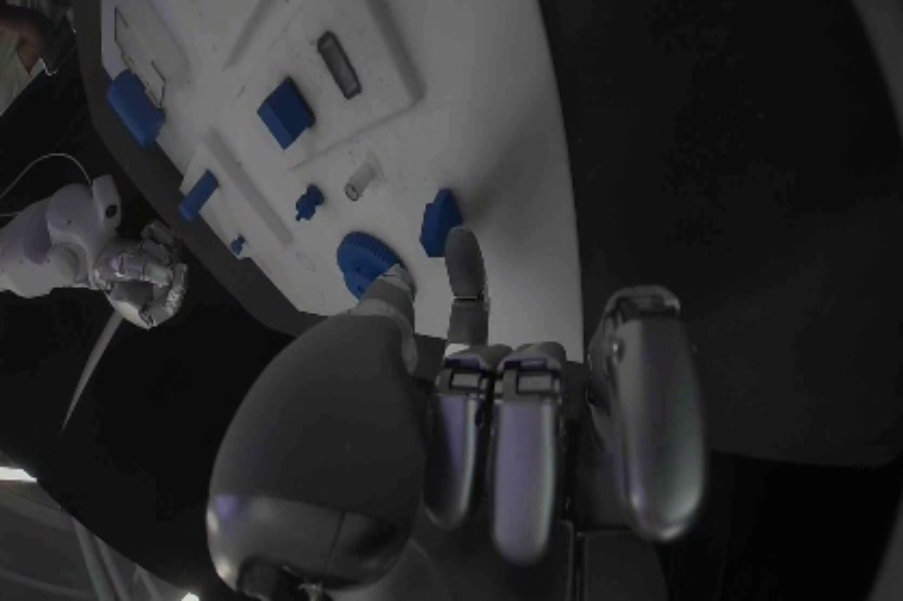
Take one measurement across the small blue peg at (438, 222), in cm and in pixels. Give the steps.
Physical size ≈ 2.8 cm
Endpoints: (423, 250), (455, 194)
Apparent size = √((455 - 423)² + (250 - 194)²) = 64 px
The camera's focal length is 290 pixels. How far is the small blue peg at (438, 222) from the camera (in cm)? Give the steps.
Depth = focal length × physical size / apparent size = 290 × 2.8 / 64 = 12.7 cm
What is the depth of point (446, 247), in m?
0.122
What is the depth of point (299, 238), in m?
0.241
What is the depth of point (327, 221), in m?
0.200
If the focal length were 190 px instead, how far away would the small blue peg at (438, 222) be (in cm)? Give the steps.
Depth = focal length × physical size / apparent size = 190 × 2.8 / 64 = 8.3 cm
